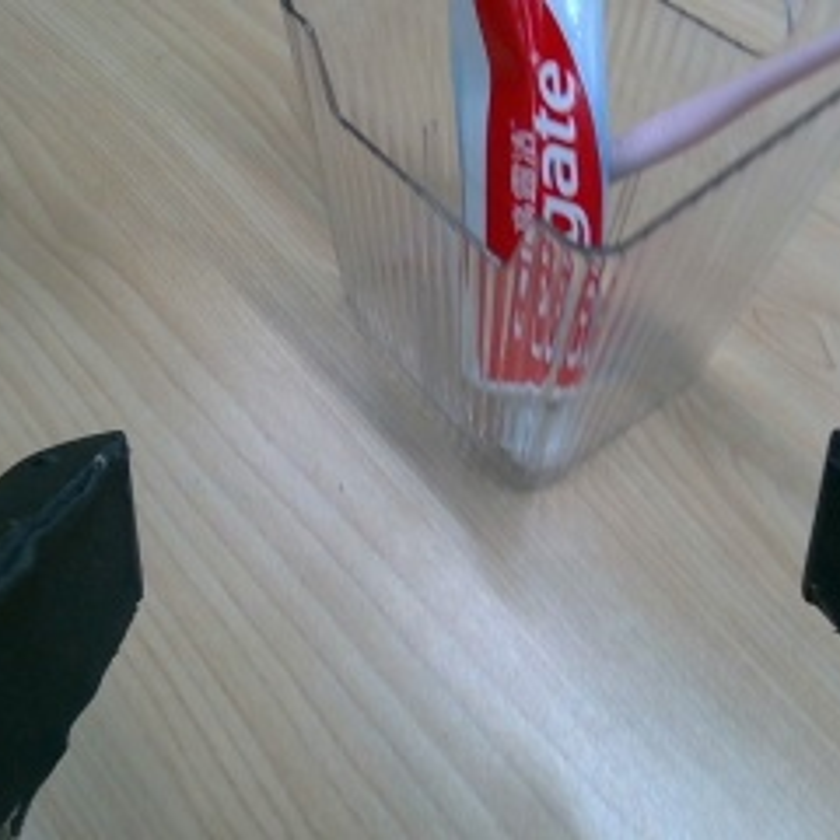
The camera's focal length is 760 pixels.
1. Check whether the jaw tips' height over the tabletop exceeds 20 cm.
no
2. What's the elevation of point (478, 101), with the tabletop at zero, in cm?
8.4 cm
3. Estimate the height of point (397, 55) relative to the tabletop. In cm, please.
7.9 cm
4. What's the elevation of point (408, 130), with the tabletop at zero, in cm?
5.3 cm
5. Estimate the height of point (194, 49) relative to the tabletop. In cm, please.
0.0 cm
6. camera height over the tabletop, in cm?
20.5 cm
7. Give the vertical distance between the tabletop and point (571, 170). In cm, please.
7.9 cm
